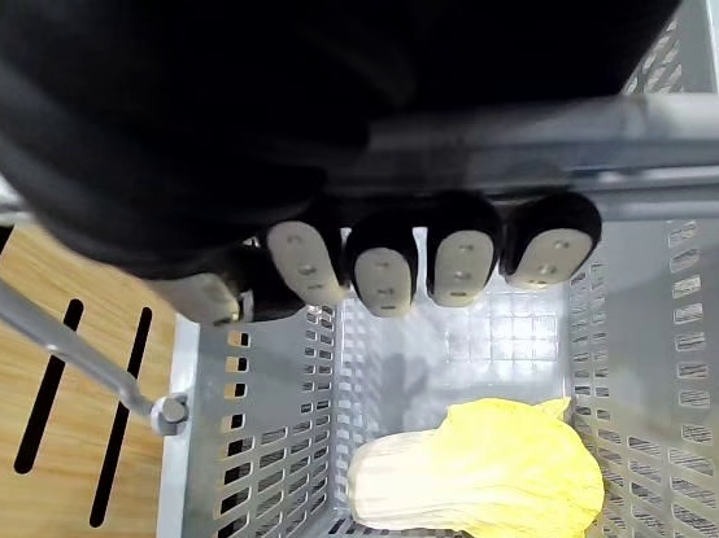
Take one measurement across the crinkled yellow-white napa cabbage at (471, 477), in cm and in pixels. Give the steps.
True size ≈ 18.6 cm
Edge pixels: (349, 477), (601, 477)
Size in pixels = 601 - 349 = 252 px
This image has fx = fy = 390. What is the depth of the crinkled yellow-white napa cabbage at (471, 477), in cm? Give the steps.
Distance from the camera = focal length × true size / size in pixels = 390 × 18.6 / 252 = 28.8 cm
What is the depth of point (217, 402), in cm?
20.2
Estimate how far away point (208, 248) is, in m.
0.062
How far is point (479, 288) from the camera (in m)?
0.094
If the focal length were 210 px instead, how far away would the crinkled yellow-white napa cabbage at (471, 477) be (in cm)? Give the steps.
Distance from the camera = focal length × true size / size in pixels = 210 × 18.6 / 252 = 15.5 cm
